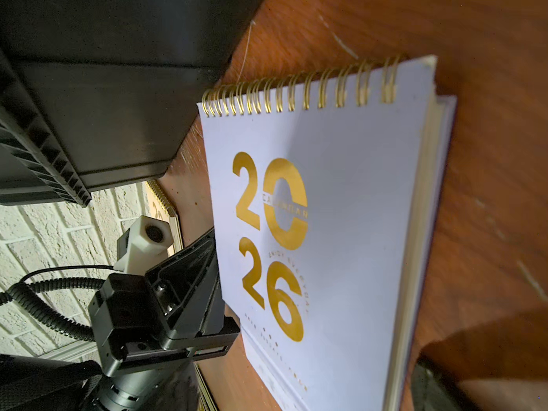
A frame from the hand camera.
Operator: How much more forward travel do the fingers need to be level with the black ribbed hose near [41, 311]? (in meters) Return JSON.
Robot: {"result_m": 0.081}
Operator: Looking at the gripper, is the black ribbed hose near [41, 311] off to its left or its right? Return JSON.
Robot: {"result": "left"}
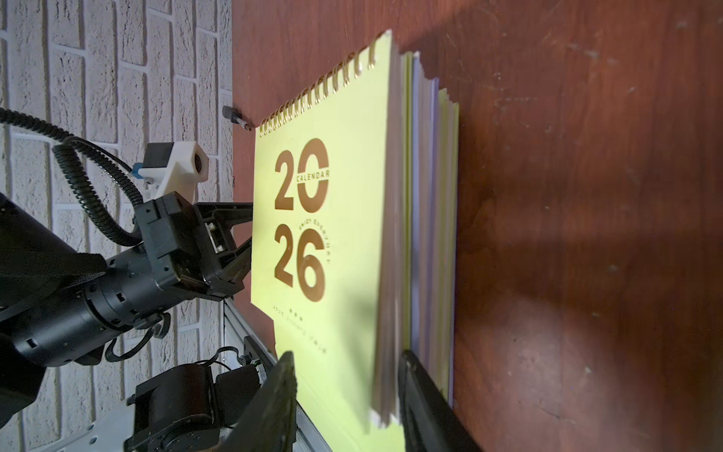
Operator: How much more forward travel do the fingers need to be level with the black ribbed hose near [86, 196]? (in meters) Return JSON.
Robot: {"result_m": 0.097}
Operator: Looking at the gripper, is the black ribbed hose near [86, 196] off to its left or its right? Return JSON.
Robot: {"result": "left"}
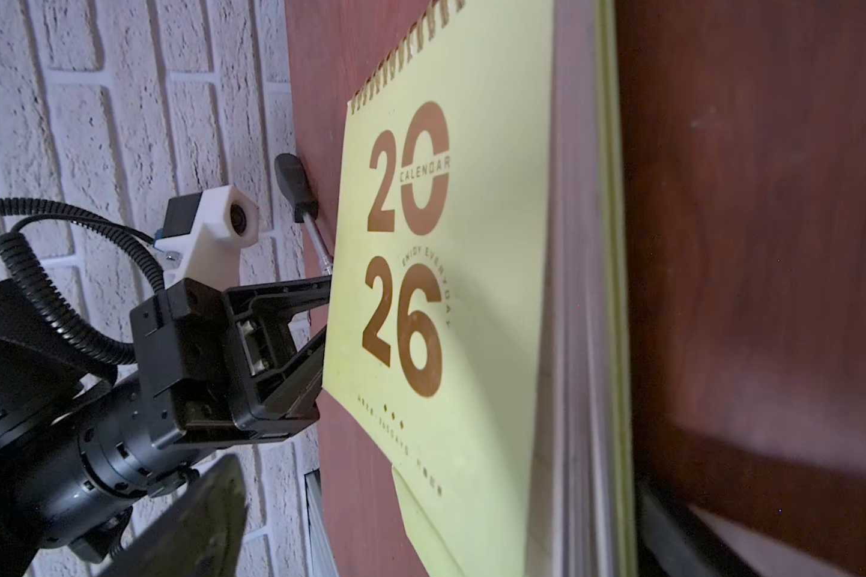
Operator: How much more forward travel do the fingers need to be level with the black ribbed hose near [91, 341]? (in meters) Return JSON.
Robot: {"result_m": 0.097}
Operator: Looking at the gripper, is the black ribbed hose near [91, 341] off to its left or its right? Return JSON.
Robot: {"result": "left"}
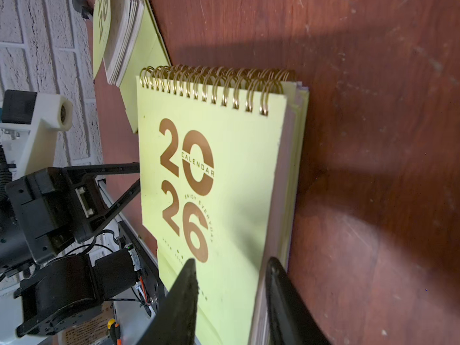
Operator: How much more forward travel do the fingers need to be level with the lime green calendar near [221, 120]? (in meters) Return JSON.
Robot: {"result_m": 0.037}
